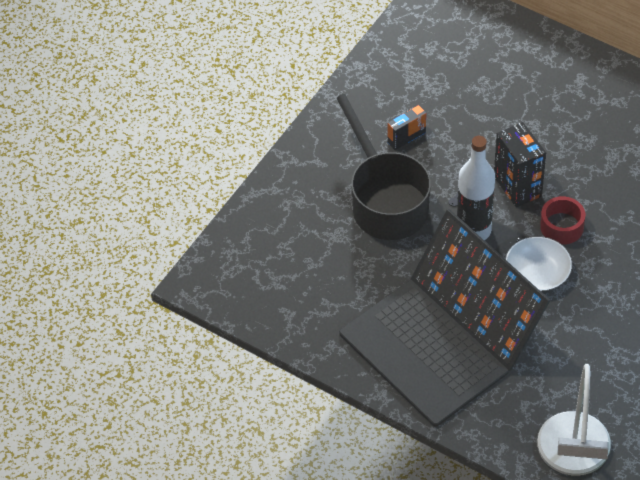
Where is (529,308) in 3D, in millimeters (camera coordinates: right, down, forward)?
(427, 140, 4735)

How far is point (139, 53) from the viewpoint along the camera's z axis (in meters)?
6.542

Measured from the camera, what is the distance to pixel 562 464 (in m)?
4.650

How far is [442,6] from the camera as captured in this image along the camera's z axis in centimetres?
541.3

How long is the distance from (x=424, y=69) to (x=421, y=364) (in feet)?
2.671

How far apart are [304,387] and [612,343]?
1.222 m

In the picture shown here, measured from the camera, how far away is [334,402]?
5839 mm

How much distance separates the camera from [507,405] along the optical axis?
15.606 feet

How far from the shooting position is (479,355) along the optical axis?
4815 mm

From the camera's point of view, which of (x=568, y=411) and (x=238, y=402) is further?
(x=238, y=402)

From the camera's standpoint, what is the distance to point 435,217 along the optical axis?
5.047 metres

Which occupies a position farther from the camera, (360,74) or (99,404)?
(99,404)

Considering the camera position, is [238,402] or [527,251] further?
[238,402]

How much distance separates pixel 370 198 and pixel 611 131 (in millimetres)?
571

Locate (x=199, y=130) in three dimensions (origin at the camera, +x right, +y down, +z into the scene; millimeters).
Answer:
(-331, -301, 6372)

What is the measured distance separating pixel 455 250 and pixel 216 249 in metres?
0.531

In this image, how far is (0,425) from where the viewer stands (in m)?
5.814
